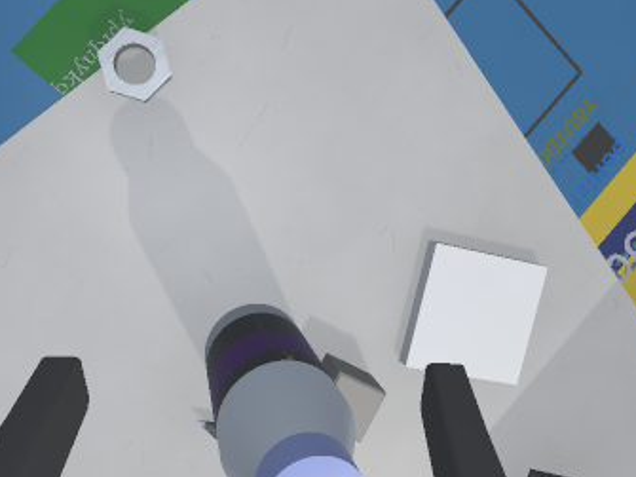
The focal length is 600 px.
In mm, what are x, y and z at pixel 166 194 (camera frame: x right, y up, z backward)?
(-66, 19, -258)

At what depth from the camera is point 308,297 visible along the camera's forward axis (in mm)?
281

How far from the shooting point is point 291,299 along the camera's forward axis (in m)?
0.280

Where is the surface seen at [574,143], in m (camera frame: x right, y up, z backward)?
(0.127, 0.047, -0.302)

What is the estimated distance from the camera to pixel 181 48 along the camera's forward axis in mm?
249

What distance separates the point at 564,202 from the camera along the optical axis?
1.003ft

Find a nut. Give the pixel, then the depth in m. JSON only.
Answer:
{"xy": [130, 42], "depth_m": 0.232}

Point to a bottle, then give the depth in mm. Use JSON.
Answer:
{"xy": [285, 434], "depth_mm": 176}

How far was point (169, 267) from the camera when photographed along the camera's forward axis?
0.264 m

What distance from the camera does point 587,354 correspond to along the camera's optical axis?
0.323 metres

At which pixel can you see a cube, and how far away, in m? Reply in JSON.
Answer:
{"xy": [355, 392], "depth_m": 0.267}

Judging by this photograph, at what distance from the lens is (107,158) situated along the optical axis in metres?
0.250

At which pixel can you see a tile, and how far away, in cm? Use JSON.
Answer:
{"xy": [473, 312], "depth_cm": 29.4}

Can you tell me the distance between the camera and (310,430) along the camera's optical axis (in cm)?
17.7
